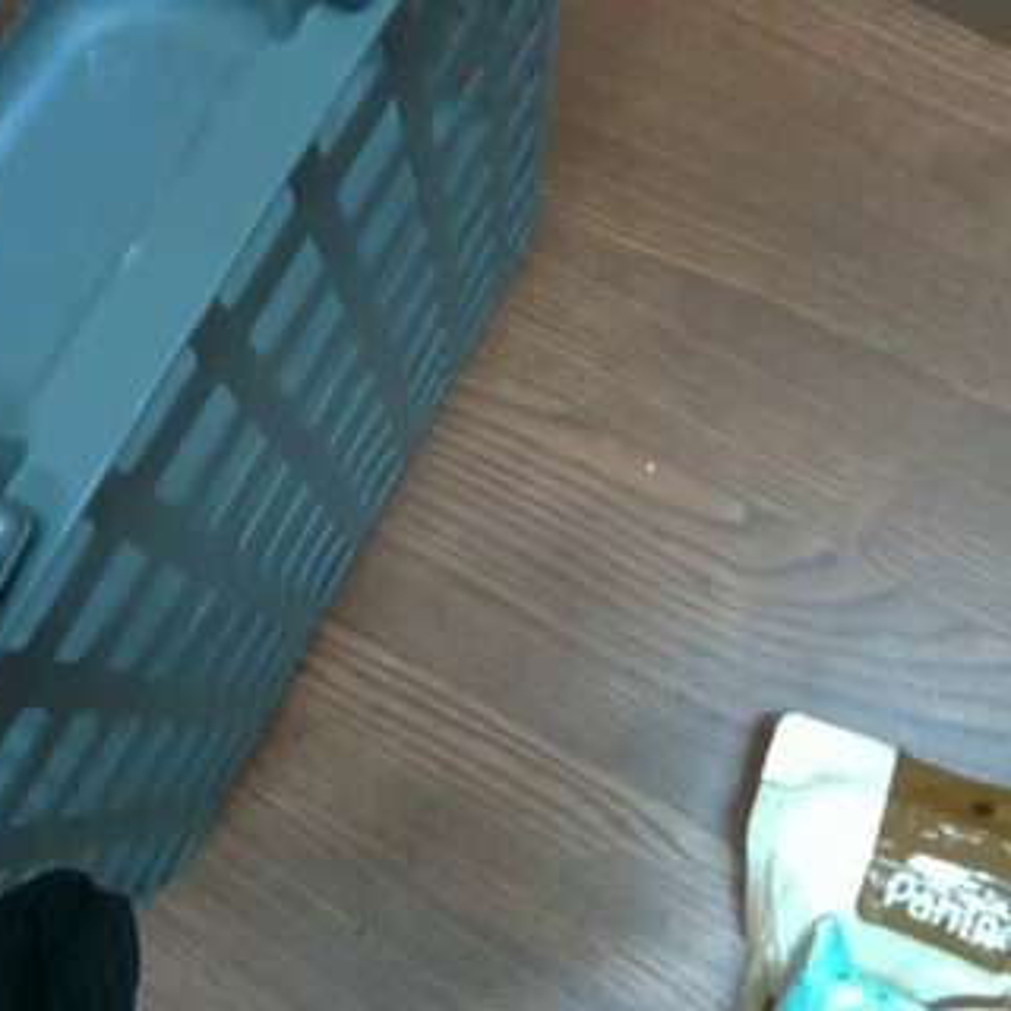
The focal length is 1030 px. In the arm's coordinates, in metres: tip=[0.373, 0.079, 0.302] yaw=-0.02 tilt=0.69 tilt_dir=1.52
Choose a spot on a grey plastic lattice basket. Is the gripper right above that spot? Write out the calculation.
Grey plastic lattice basket: pixel (64, 257)
Where the gripper would land: (582, 841)
Error right in the image ≈ -0.219 m
Error up in the image ≈ 0.230 m
Image right, in the arm's axes = (cos(yaw), sin(yaw)) = (cos(-0.02), sin(-0.02)) = (1.000, -0.020)
Image up, in the arm's axes = (-sin(yaw), cos(yaw)) = (0.020, 1.000)
Move = error right × image right + error up × image up = -0.219 × (1.000, -0.020) + 0.230 × (0.020, 1.000) = (-0.214, 0.234) m
Goal = tip + move = (0.373, 0.079) + (-0.214, 0.234) = (0.159, 0.313) m
Distance to move = √((-0.214)² + 0.234²) = 0.317 m
Lined up (within 0.02 m)? 0.317 ≥ 0.02, so no
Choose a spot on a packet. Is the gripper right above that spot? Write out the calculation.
Packet: pixel (943, 889)
Where the gripper would land: (582, 841)
Error right in the image ≈ 0.122 m
Error up in the image ≈ -0.014 m
Image right, in the arm's axes = (cos(yaw), sin(yaw)) = (cos(-0.02), sin(-0.02)) = (1.000, -0.020)
Image up, in the arm's axes = (-sin(yaw), cos(yaw)) = (0.020, 1.000)
Move = error right × image right + error up × image up = 0.122 × (1.000, -0.020) + (-0.014) × (0.020, 1.000) = (0.122, -0.016) m
Goal = tip + move = (0.373, 0.079) + (0.122, -0.016) = (0.495, 0.063) m
Distance to move = √(0.122² + (-0.016)²) = 0.123 m
Lined up (within 0.02 m)? 0.123 ≥ 0.02, so no
